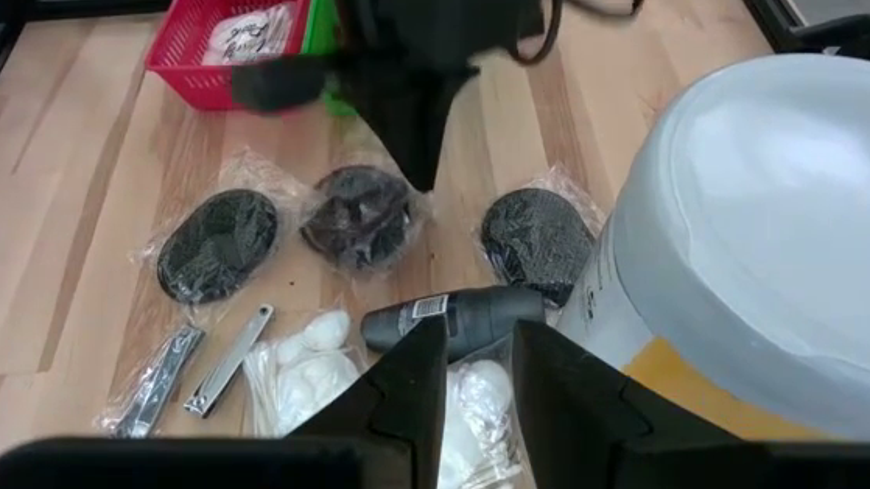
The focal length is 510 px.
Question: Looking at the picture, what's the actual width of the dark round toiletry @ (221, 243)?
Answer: 9.6 cm

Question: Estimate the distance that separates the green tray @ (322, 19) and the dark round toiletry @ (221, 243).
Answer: 21.5 cm

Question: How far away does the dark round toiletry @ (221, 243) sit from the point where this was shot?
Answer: 36.3 cm

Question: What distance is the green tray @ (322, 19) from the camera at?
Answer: 43.4 cm

